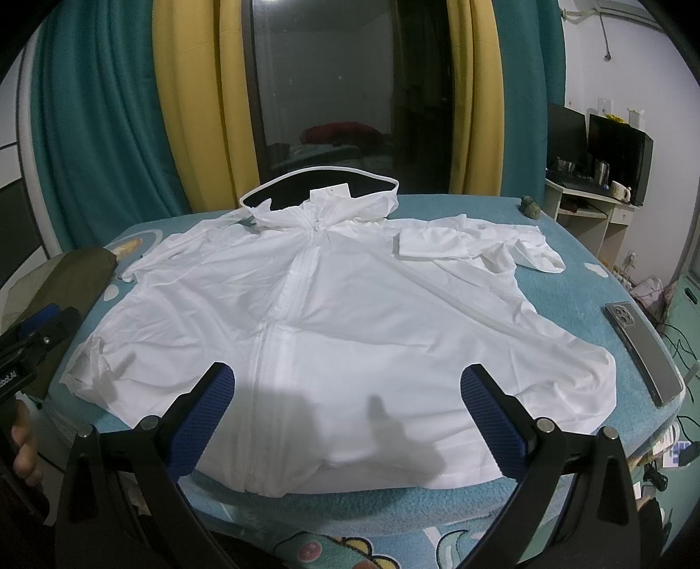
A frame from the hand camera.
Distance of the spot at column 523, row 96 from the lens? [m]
0.612 m
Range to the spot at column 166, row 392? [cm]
20.3 cm
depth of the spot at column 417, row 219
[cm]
46.5 cm
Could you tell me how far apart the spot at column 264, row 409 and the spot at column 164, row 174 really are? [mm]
725 mm
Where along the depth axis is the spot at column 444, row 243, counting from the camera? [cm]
35.6 cm
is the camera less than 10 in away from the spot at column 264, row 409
Yes
